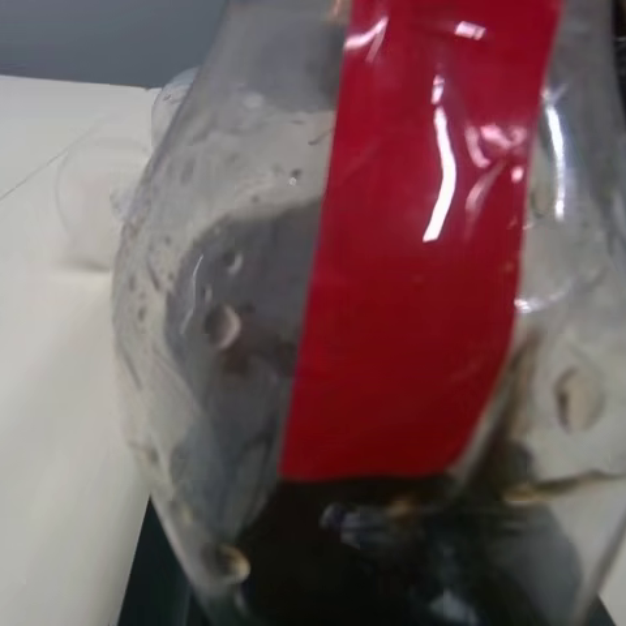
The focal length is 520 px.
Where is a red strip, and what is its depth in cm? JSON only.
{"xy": [411, 312], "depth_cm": 8.2}
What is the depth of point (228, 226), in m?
0.11
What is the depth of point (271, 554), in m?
0.08
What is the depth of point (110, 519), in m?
0.17
